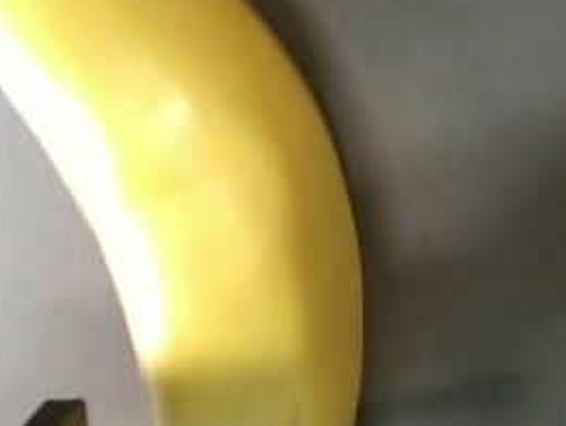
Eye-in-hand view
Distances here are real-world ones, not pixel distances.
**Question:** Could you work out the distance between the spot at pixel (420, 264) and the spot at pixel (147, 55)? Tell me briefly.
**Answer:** Around 2.5 in, point to point.

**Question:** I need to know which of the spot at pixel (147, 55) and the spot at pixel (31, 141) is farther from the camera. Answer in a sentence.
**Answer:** The spot at pixel (31, 141), it's more distant.

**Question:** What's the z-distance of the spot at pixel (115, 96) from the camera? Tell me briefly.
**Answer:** About 5.1 in from the camera.

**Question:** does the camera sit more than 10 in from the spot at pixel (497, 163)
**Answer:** No

